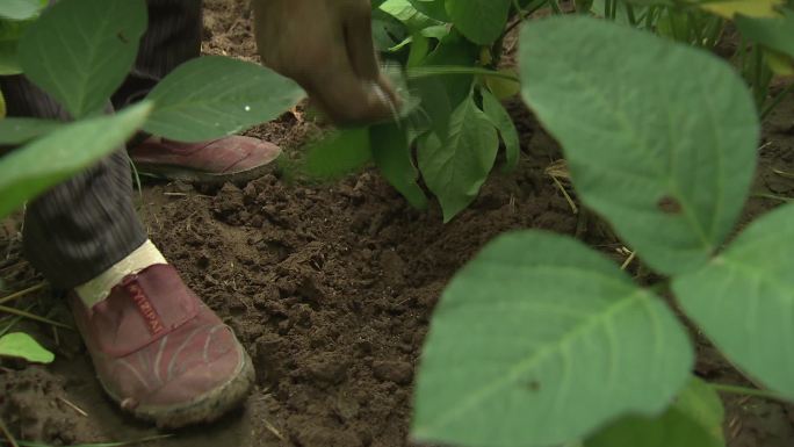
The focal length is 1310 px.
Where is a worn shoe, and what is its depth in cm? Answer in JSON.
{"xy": [164, 350], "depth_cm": 105.7}
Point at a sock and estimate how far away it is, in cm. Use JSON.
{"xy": [118, 273], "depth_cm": 107.4}
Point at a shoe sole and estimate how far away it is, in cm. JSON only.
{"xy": [200, 403], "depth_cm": 101.2}
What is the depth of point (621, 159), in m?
0.641
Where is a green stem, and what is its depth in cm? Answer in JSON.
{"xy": [456, 71], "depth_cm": 96.2}
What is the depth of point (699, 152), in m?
0.646
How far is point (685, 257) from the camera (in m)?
0.642
